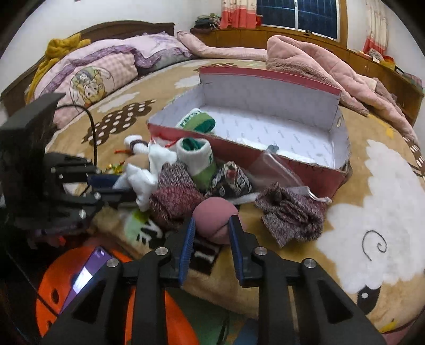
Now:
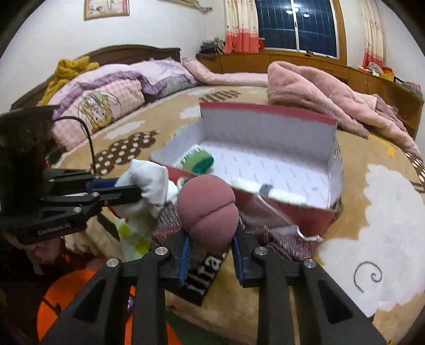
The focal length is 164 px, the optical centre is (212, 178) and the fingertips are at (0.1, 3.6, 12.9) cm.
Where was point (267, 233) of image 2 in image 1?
[280, 190]
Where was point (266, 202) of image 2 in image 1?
[275, 159]
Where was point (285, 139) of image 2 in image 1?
[287, 106]
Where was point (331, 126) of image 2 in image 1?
[334, 95]
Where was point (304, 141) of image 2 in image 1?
[307, 109]
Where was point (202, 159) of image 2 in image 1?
[203, 121]
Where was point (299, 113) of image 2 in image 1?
[303, 81]
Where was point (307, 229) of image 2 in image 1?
[318, 189]
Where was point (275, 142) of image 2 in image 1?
[277, 109]
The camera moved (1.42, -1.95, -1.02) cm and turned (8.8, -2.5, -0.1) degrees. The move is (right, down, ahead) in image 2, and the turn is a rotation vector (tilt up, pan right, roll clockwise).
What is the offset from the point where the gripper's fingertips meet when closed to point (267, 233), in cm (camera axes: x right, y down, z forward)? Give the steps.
In image 1: (280, 190)
Lens distortion: small
Without the rotation = (280, 190) rotated by (-8.8, 2.5, 0.1) degrees = (290, 216)
Shift in x = 290 - 267 = 23 px
Pixels from centre = 290 - 212 = 78 px
Depth = (focal length * move right - pixels from centre * move ahead) / shift = (164 * 1.42 - 78 * (-1.02)) / 23 = (232.88 - (-79.56)) / 23 = 312.44 / 23 = 13.6 cm
Right of the camera: about 5.0 cm
Down from the camera: about 5.0 cm
From the fingertips = (right, down, depth) - fingertips = (5.0, 5.0, 13.6) - (0.1, 3.6, 12.9) = (4.9, 1.4, 0.7) cm
Would the fingertips close on that exact spot? maybe
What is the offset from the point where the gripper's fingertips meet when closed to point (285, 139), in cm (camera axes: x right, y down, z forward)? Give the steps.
In image 1: (287, 106)
Lens distortion: too large to triangulate
Depth by eye: about 27.8 cm
Right of the camera: about 13.5 cm
Down from the camera: about -7.2 cm
From the fingertips = (right, down, depth) - fingertips = (13.5, -7.2, 27.8) - (0.1, 3.6, 12.9) = (13.4, -10.8, 14.9) cm
Would the fingertips close on that exact spot? no
